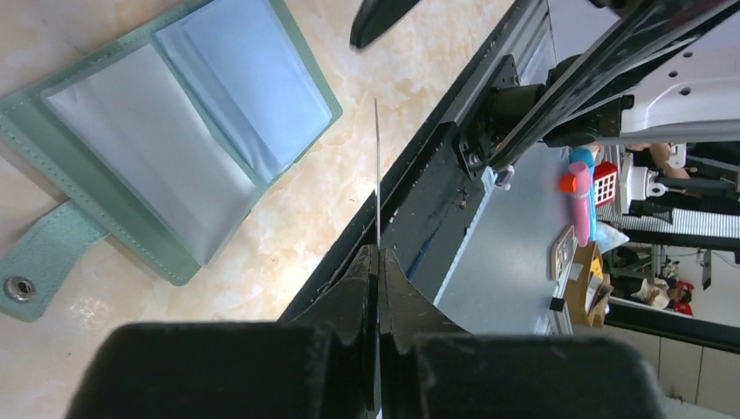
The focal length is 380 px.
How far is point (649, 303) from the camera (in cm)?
373.9
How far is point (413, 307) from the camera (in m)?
0.09
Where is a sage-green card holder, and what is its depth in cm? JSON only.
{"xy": [165, 128], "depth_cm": 18.3}
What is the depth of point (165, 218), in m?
0.18
